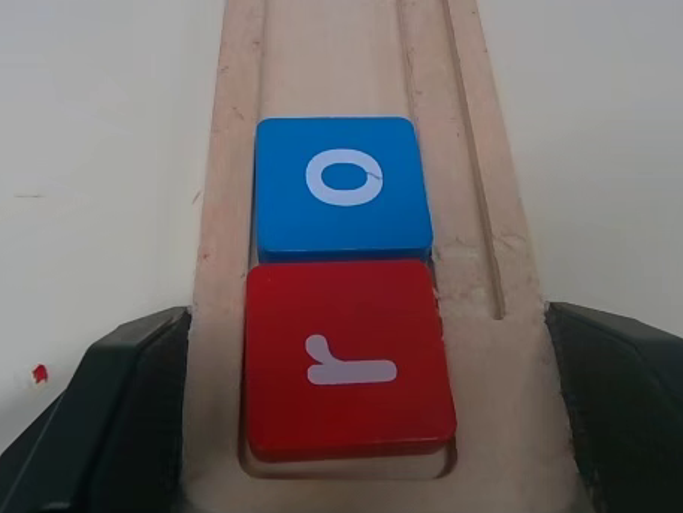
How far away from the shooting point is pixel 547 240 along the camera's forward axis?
0.369ft

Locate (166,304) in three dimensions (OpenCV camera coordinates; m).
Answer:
(-0.032, 0.009, 0.105)

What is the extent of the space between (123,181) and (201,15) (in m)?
0.052

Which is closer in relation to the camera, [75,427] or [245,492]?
[75,427]

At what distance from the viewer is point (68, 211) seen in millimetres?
114

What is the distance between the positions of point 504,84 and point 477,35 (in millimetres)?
15

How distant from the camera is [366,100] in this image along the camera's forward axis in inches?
4.99

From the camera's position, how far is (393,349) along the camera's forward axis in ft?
0.295

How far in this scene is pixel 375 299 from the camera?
0.095m

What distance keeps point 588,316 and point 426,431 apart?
31 millimetres

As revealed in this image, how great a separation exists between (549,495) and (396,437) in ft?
0.086

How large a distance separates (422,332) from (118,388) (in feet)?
0.148

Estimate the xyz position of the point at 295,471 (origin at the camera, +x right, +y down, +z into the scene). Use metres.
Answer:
(-0.007, 0.032, 0.087)

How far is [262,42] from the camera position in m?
0.133

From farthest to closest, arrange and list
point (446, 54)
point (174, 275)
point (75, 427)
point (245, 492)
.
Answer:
point (446, 54) > point (174, 275) > point (245, 492) > point (75, 427)

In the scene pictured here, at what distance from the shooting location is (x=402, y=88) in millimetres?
130

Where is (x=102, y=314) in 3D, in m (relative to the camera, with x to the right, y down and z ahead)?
(-0.043, 0.010, 0.103)

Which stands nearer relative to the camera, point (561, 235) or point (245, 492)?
point (245, 492)

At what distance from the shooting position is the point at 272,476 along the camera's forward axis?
0.087 meters

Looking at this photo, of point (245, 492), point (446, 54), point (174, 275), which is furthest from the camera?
point (446, 54)

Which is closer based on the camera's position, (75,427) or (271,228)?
(75,427)

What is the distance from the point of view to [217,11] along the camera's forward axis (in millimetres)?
145

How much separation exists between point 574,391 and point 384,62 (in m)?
0.081
